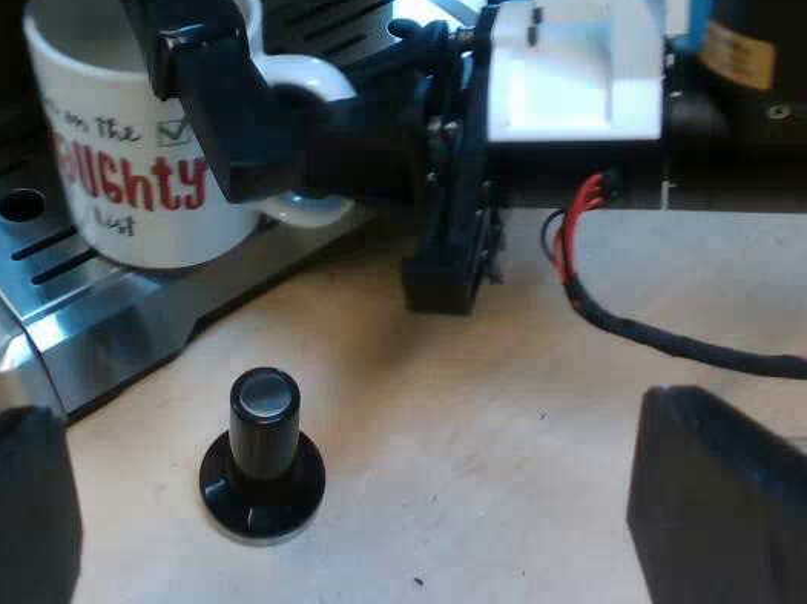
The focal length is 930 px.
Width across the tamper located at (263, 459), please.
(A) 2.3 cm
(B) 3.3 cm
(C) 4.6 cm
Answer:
(C) 4.6 cm
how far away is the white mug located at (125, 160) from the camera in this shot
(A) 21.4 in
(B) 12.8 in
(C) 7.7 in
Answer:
(B) 12.8 in
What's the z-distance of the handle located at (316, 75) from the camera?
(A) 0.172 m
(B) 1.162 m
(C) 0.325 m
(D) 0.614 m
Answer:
(C) 0.325 m
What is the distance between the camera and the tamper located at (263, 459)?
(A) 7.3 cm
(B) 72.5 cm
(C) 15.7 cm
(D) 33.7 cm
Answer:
(D) 33.7 cm
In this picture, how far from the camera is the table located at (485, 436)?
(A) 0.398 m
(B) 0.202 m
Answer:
(A) 0.398 m
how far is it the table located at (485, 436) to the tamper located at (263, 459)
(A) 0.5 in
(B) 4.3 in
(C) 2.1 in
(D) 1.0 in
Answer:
(B) 4.3 in
